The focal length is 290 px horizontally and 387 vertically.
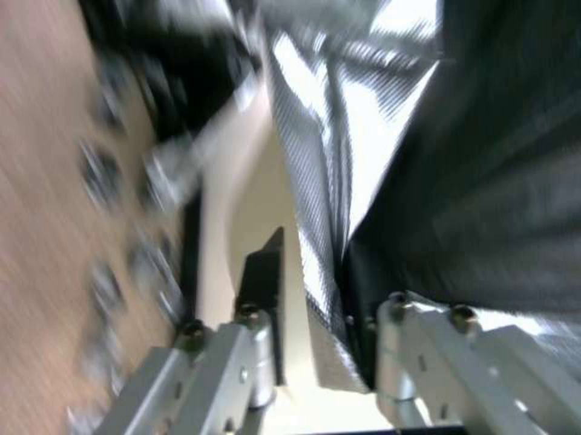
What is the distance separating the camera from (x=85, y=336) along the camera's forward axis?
35.2cm

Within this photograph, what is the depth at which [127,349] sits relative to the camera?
404 millimetres

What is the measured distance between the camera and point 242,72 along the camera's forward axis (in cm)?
52.7

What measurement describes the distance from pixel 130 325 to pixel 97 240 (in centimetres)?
9.9

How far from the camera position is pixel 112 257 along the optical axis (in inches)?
16.14

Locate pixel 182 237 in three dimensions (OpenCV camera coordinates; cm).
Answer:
(-20.7, 2.4, 56.5)

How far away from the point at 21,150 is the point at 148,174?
0.192 meters

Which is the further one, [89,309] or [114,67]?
[114,67]

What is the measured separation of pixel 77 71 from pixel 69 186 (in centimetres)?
13.4

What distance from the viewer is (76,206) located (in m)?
0.372

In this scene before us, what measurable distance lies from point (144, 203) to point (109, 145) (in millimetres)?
84

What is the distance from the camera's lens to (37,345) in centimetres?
30.2

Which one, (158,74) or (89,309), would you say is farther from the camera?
(158,74)

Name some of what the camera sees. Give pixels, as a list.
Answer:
- bin (478, 199)

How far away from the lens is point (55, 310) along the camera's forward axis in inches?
12.84

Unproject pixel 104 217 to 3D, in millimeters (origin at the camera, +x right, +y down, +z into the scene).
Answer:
(-258, -3, 408)

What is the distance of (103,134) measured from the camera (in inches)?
17.02
